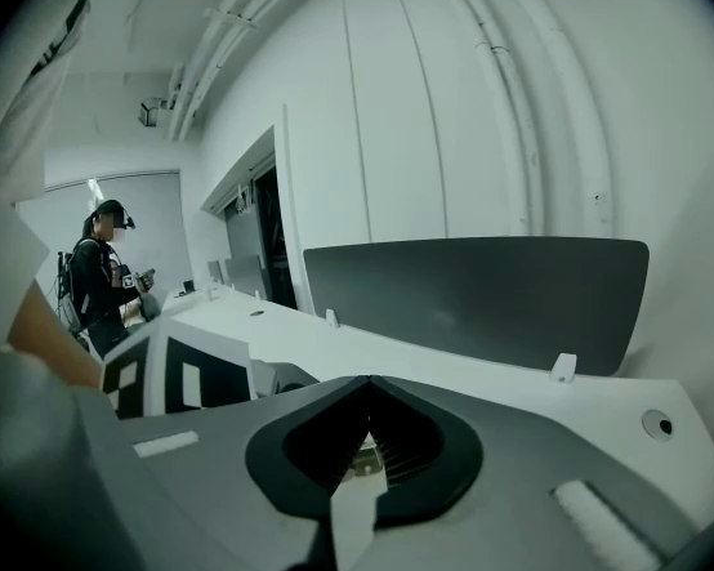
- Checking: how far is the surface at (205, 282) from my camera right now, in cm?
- 207.5 cm
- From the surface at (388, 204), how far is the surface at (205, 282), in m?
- 2.437 m
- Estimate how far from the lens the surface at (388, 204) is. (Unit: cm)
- 65.7 cm
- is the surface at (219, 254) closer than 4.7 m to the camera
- yes
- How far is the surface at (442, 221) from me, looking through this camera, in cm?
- 56.1 cm
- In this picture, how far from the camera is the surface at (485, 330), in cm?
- 31.4 cm
